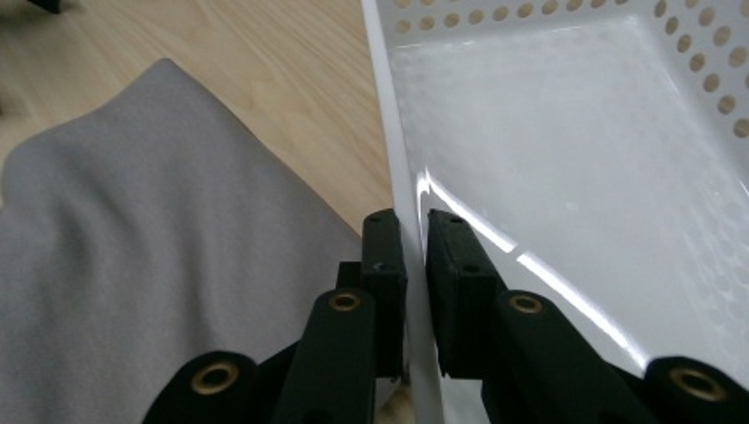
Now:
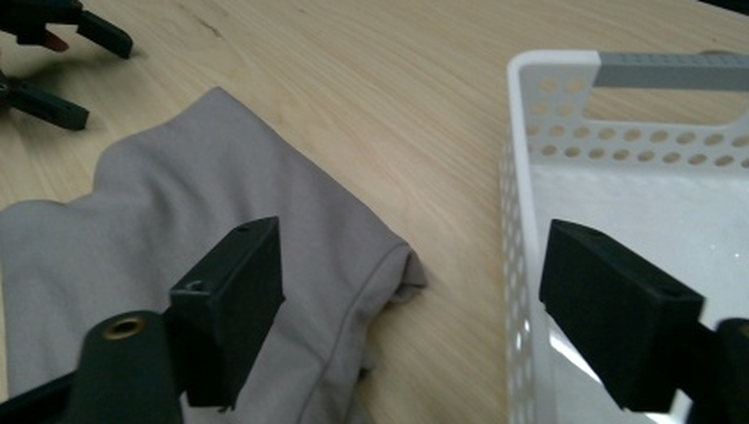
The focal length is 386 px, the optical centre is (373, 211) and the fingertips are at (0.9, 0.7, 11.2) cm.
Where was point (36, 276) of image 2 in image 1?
out of view
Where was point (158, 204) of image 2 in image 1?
[68, 243]
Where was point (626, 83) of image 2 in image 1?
out of view
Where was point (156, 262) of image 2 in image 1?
[57, 341]
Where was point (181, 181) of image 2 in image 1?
[107, 201]
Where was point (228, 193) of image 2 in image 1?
[172, 221]
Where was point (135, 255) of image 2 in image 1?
[22, 334]
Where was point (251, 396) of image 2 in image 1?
out of view
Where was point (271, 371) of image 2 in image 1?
out of view
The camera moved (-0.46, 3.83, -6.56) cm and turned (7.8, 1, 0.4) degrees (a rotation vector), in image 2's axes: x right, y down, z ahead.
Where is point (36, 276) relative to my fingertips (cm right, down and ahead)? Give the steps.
Same point in image 1: out of view, so can't triangulate
Estimated depth ≈ 18.9 cm
Right of the camera ≈ -16.7 cm
Down from the camera ≈ 3.2 cm
Offset = (right, down, depth) - fingertips = (-16.7, 3.2, 18.9) - (0.9, 0.7, 11.2) = (-17.6, 2.5, 7.7) cm
Between the fingers? no
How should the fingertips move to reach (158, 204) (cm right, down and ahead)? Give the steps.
Same point in image 1: (68, 243)
Lens distortion: small
Corrected for the turn = (68, 243) rotated by (-7.8, -1, -0.4) degrees = (51, 300)
Parallax in x = 51 - 158 = -107 px
Pixels from centre = 51 - 373 = -322 px
Depth = (focal length · move right - pixels from centre · move ahead) / parallax = (386 · (-0.46) - (-322) · (-6.56)) / (-107) = (-177.56 - 2112.32) / (-107) = -2289.88 / (-107) = 21.4 cm
Right of the camera ≈ -12.1 cm
Down from the camera ≈ -0.4 cm
Offset = (right, down, depth) - fingertips = (-12.1, -0.4, 21.4) - (0.9, 0.7, 11.2) = (-13.0, -1.1, 10.2) cm
Between the fingers? no
